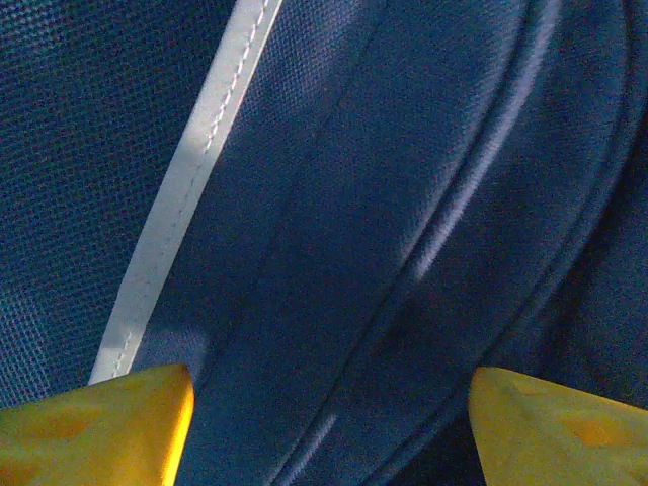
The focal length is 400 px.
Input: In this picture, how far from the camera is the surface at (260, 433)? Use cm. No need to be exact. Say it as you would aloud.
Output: eleven centimetres
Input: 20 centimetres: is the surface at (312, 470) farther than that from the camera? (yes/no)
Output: no
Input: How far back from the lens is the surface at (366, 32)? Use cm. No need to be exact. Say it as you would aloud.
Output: eight centimetres
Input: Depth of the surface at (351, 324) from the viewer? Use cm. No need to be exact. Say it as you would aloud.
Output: nine centimetres
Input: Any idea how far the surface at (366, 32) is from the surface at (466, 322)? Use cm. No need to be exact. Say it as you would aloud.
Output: seven centimetres
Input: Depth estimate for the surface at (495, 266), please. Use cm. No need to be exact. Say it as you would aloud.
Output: nine centimetres
